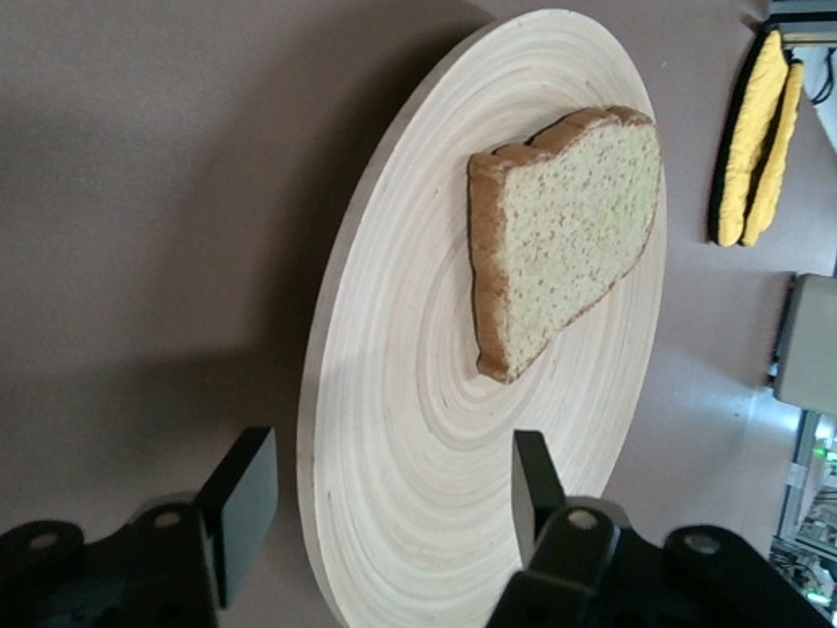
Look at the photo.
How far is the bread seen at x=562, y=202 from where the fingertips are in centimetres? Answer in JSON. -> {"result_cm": 17.9}
